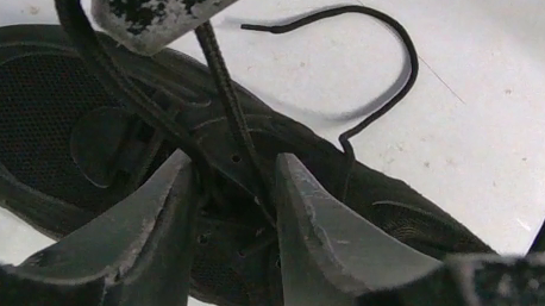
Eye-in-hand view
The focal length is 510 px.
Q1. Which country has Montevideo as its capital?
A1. Uruguay

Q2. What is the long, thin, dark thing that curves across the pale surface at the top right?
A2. A shoelace

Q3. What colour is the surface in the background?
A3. White or off-white

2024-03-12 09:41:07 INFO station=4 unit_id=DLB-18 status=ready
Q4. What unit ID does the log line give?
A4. The unit ID is DLB-18.

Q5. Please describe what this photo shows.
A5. A black shoe lies on a pale surface, with its lace partly undone and one end curling out to the side. Two dark gripper fingers reach in from the bottom of the picture, close to the laces. Another piece of the gear, with a lace running up to it, can be seen at the top.

Q6. In image terms, is the shoe seen at (x=30, y=113) left of the end effector? Write 1 for yes and 0 for no.
A6. 1

